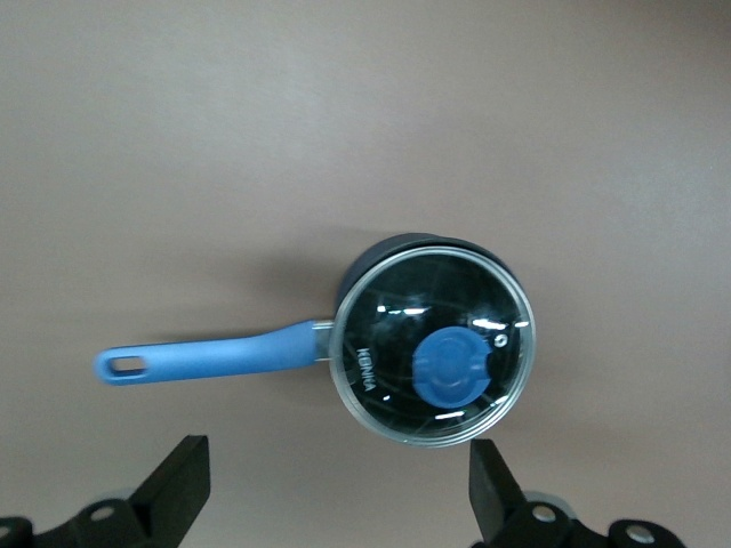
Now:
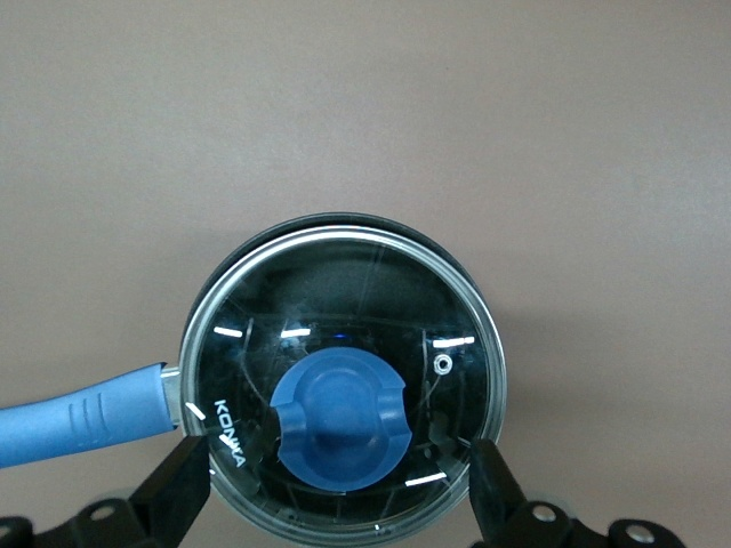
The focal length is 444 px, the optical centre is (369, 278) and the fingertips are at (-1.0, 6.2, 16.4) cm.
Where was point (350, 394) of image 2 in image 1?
[455, 353]
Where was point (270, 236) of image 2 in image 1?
[407, 247]
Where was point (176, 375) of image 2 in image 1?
[325, 328]
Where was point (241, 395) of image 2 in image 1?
[375, 346]
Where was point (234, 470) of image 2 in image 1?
[363, 393]
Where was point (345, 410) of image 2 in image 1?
[452, 363]
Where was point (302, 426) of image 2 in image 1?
[428, 369]
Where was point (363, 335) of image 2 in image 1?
[458, 317]
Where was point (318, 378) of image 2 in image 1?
[439, 343]
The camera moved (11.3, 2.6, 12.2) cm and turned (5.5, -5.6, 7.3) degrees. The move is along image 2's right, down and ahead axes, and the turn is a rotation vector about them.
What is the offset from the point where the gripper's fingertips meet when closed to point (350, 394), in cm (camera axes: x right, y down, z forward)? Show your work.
In image 1: (455, 353)
Lens distortion: small
With the camera's turn undone = (455, 353) rotated by (-5.5, 5.6, -7.3) degrees = (515, 385)
Parallax in x = 515 − 350 = 165 px
Pixels from centre = 515 − 369 = 146 px
Depth = (focal length × move right − pixels from centre × move ahead) ÷ parallax = (444 × 11.3 − 146 × 12.2) ÷ 165 = (5017.2 − 1781.2) ÷ 165 = 3236 ÷ 165 = 19.6 cm
Right of the camera = (x − centre x) × depth ÷ focal length = (350 − 369) × 19.6 ÷ 444 = -0.8 cm
Down from the camera = (y − centre y) × depth ÷ focal length = (394 − 278) × 19.6 ÷ 444 = 5.1 cm
From the fingertips = (right, down, depth) − fingertips = (-0.8, 5.1, 19.6) − (-1.0, 6.2, 16.4) = (0.2, -1.1, 3.2) cm
Between the fingers? no
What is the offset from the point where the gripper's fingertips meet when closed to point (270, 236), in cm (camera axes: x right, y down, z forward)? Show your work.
In image 1: (407, 247)
Lens distortion: small
With the camera's turn undone = (407, 247) rotated by (-5.5, 5.6, -7.3) degrees = (449, 282)
Parallax in x = 449 − 270 = 179 px
Pixels from centre = 449 − 369 = 80 px
Depth = (focal length × move right − pixels from centre × move ahead) ÷ parallax = (444 × 11.3 − 80 × 12.2) ÷ 179 = (5017.2 − 976) ÷ 179 = 4041.2 ÷ 179 = 22.6 cm
Right of the camera = (x − centre x) × depth ÷ focal length = (270 − 369) × 22.6 ÷ 444 = -5.0 cm
Down from the camera = (y − centre y) × depth ÷ focal length = (236 − 278) × 22.6 ÷ 444 = -2.1 cm
From the fingertips = (right, down, depth) − fingertips = (-5.0, -2.1, 22.6) − (-1.0, 6.2, 16.4) = (-4.0, -8.3, 6.2) cm
Between the fingers? no
